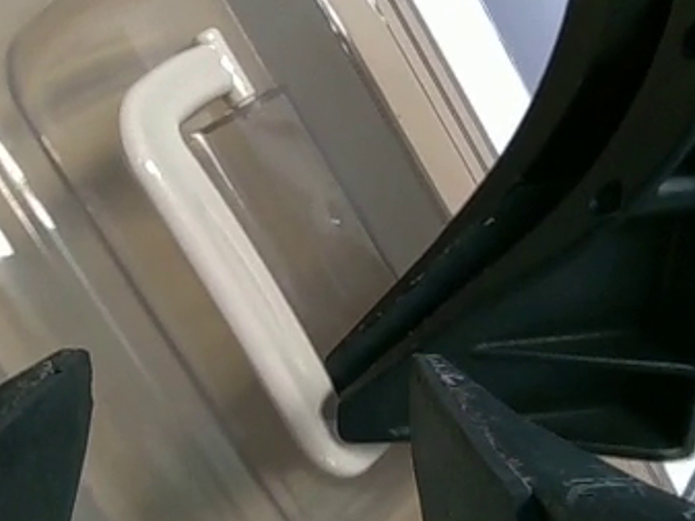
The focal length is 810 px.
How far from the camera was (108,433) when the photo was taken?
192 millimetres

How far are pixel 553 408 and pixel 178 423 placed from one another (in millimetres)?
91

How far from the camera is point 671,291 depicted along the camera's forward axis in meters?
0.18

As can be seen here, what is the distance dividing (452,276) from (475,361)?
23mm

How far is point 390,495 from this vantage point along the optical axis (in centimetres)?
23.2

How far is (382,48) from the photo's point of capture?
0.26m

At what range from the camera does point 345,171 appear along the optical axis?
0.24 meters

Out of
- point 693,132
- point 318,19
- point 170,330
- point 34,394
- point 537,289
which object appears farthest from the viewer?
point 318,19

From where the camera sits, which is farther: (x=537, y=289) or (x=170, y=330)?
(x=170, y=330)

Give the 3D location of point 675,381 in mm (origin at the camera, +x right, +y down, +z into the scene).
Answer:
(73, 27, 187)

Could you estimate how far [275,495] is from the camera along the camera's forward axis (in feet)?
0.70

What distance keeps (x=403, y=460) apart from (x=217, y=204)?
0.09 metres

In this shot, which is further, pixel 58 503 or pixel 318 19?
pixel 318 19

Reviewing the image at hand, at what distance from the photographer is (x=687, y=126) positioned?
0.514ft

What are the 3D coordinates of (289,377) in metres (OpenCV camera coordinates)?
(-0.014, 0.029, 0.196)

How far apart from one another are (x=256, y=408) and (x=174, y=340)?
28 mm

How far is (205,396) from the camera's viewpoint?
20.4cm

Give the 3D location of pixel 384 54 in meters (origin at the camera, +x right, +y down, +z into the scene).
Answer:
(0.011, -0.064, 0.254)

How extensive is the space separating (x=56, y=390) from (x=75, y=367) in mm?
13

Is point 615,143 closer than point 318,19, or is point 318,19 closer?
point 615,143

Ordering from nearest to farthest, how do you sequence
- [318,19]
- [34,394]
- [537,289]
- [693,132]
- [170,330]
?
[34,394] → [693,132] → [537,289] → [170,330] → [318,19]

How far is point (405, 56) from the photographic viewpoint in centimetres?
25.9

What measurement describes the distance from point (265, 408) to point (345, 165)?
0.07m
